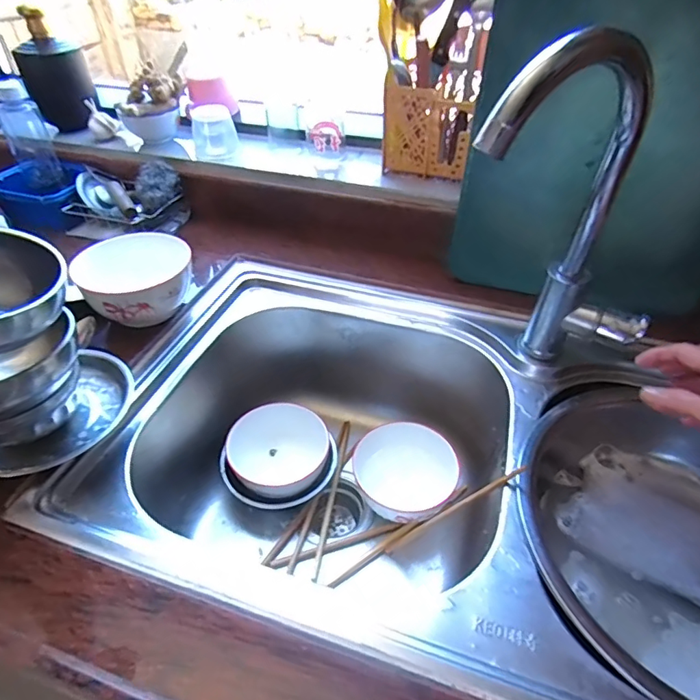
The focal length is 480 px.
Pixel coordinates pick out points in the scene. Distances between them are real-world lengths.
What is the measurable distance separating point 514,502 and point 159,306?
41.7 centimetres

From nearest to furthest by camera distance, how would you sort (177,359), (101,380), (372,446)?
(101,380)
(177,359)
(372,446)

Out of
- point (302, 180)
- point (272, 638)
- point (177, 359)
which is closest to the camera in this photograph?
point (272, 638)

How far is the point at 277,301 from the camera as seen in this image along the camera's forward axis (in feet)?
2.129

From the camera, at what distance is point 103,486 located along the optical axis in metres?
0.447

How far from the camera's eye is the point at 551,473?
0.535 m

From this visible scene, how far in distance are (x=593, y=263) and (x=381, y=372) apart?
1.002 feet

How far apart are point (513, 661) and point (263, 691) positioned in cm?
17.1

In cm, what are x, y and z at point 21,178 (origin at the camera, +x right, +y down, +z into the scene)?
(-51.8, -27.0, 76.0)

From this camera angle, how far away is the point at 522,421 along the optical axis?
1.653 ft

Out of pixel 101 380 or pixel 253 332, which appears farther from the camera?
pixel 253 332

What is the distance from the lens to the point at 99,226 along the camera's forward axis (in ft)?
2.407

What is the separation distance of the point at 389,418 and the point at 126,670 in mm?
466

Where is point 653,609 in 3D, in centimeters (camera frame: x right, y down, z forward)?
(27.3, 23.3, 43.4)

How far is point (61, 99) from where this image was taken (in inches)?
31.90

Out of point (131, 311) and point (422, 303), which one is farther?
point (422, 303)

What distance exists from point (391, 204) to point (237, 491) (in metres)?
0.427

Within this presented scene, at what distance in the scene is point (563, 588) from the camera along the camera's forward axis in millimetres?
373

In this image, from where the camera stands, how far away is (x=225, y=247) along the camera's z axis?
0.718 metres

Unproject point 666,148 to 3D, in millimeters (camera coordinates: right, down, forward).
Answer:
(341, -218, 520)

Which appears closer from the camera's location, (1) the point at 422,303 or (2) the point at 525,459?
(2) the point at 525,459

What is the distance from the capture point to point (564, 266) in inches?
19.32

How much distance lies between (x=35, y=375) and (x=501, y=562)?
0.414 metres
